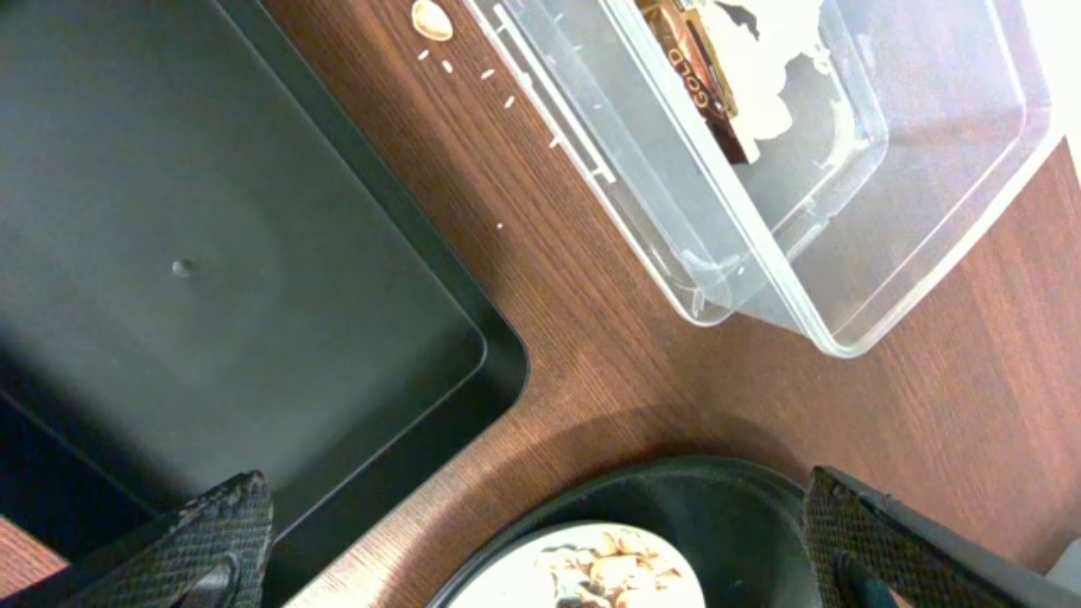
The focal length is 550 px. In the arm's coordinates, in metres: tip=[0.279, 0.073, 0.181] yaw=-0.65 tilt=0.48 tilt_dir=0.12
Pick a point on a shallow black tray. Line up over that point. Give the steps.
Shallow black tray: pixel (254, 326)
Going straight down, the gripper lands at: (404, 324)
Gap right in the image ≈ -0.067 m
Gap up in the image ≈ 0.003 m
Image right, in the arm's axes = (cos(yaw), sin(yaw)) = (cos(-0.65), sin(-0.65)) = (0.796, -0.605)
Image up, in the arm's axes = (-sin(yaw), cos(yaw)) = (0.605, 0.796)
Move = gap right × image right + gap up × image up = -0.067 × (0.796, -0.605) + 0.003 × (0.605, 0.796) = (-0.052, 0.043) m
Goal = tip + move = (0.279, 0.073) + (-0.052, 0.043) = (0.227, 0.116) m
Length of the move = √((-0.052)² + 0.043²) = 0.067 m
Lined up already (within 0.02 m)? 0.067 ≥ 0.02, so no
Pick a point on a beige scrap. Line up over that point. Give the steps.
Beige scrap: pixel (433, 26)
Going straight down, the gripper lands at: (404, 324)
Gap right in the image ≈ 0.015 m
Gap up in the image ≈ 0.142 m
Image right, in the arm's axes = (cos(yaw), sin(yaw)) = (cos(-0.65), sin(-0.65)) = (0.796, -0.605)
Image up, in the arm's axes = (-sin(yaw), cos(yaw)) = (0.605, 0.796)
Move = gap right × image right + gap up × image up = 0.015 × (0.796, -0.605) + 0.142 × (0.605, 0.796) = (0.098, 0.104) m
Goal = tip + move = (0.279, 0.073) + (0.098, 0.104) = (0.377, 0.177) m
Length of the move = √(0.098² + 0.104²) = 0.143 m
Lined up already (within 0.02 m)? 0.143 ≥ 0.02, so no
